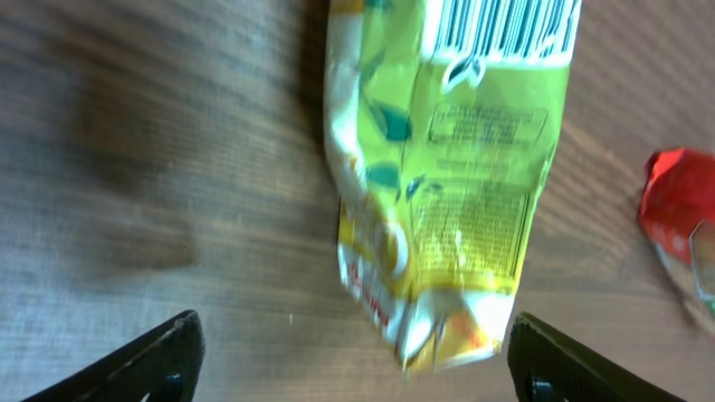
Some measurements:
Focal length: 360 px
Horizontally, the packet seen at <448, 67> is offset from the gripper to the right.
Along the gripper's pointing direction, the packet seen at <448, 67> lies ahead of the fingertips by 0.015 m.
